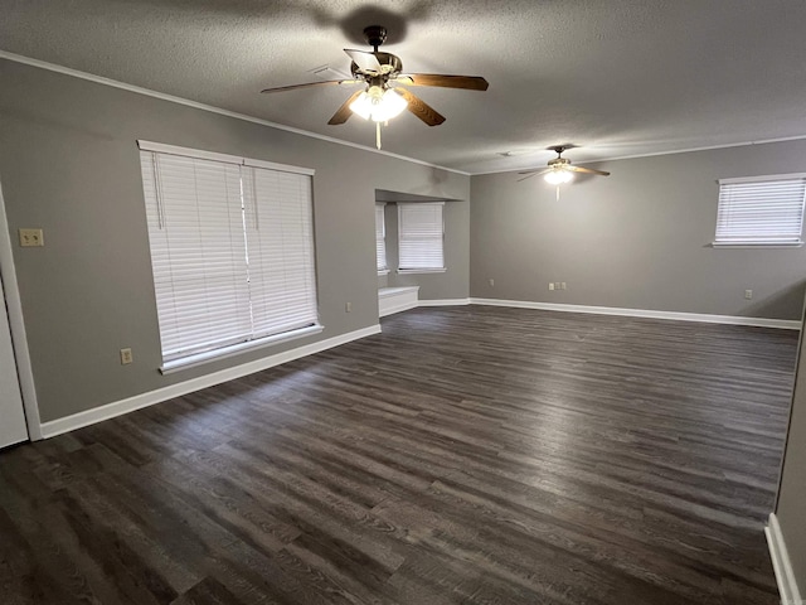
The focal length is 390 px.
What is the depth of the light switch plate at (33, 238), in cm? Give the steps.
Endpoints: (18, 237), (43, 237)
Real size ≈ 16.8 cm
Size in the image = 43 − 18 = 25 px
Distance from the camera = focal length × real size ÷ size in the image = 390 × 16.8 ÷ 25 = 262.1 cm
